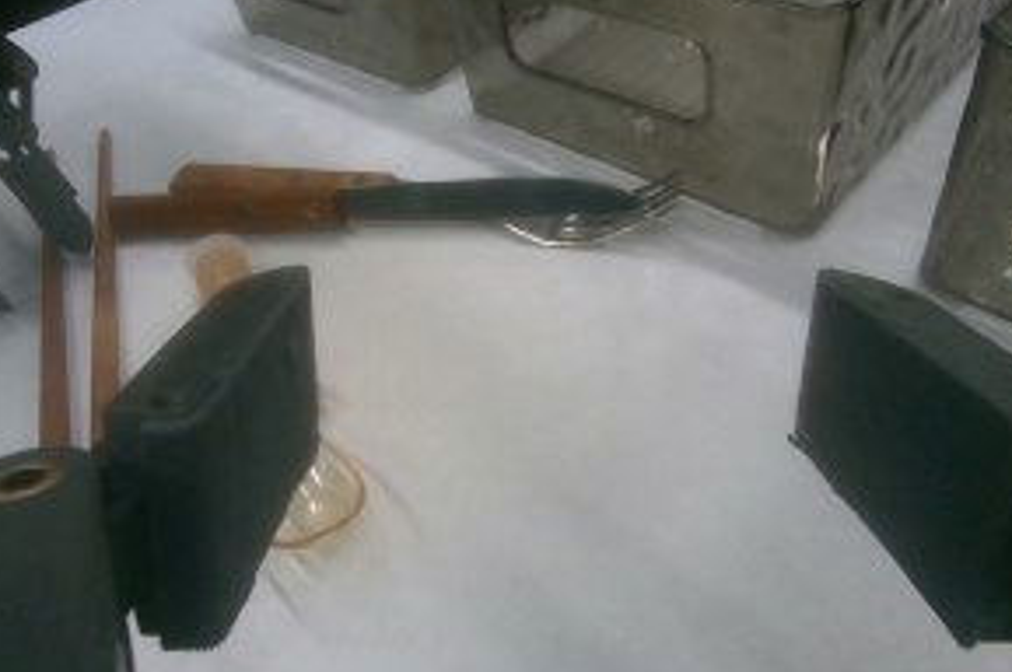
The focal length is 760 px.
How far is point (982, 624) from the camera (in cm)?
7.2
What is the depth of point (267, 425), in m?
0.081
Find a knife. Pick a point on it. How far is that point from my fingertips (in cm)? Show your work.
Where the fingertips would meet: pixel (549, 307), depth ≈ 11.2 cm
Knife: pixel (229, 208), depth ≈ 27.9 cm
Ahead = object depth - fingertip depth = 27.9 - 11.2 = 16.7 cm
Right of the fingertips ≈ -10.4 cm
Down from the fingertips ≈ -2.7 cm
Distance = √(ahead² + right² + down²) = √(16.7² + (-10.4)² + (-2.7)²) = 19.9 cm
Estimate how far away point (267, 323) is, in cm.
8.2
